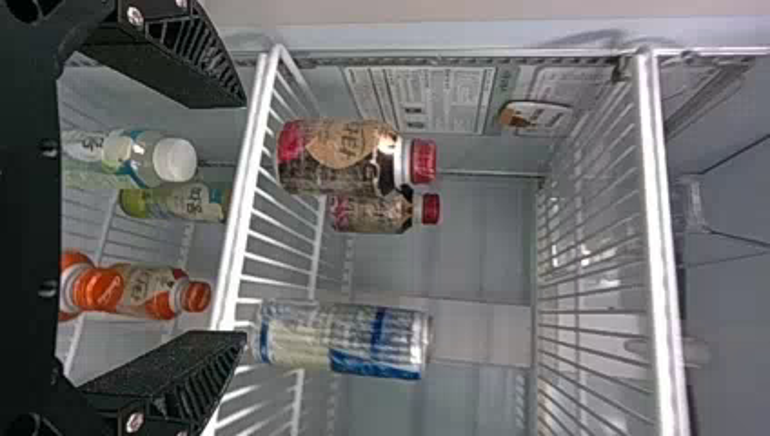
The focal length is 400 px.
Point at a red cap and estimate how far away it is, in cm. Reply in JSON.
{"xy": [424, 146], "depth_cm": 31.8}
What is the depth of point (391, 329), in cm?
28.9
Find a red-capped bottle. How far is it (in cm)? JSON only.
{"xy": [162, 295], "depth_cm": 46.4}
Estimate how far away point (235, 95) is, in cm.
17.1
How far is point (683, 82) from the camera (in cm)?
32.9
